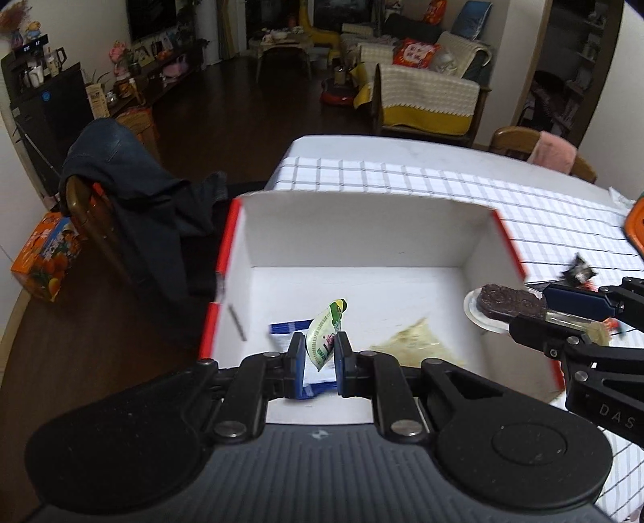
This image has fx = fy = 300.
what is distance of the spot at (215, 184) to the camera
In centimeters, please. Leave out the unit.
87.5
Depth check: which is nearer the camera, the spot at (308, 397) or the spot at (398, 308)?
spot at (308, 397)
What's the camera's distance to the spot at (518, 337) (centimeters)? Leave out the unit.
15.3
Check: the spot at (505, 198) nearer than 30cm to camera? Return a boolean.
false
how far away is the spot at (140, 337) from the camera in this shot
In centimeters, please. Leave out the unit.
105.9
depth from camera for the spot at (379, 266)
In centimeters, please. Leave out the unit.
37.1
